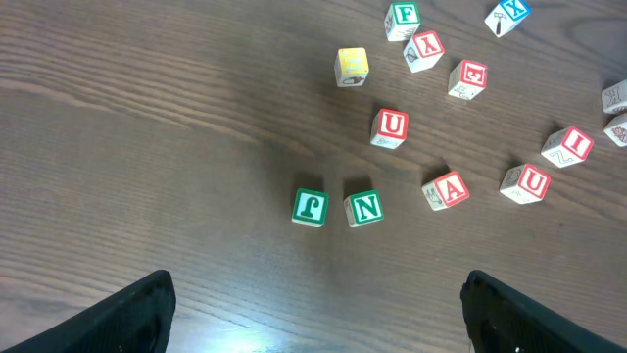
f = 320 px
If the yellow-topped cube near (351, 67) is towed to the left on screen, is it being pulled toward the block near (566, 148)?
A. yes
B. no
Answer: B
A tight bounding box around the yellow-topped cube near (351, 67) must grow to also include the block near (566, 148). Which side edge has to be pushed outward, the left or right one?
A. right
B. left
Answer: A
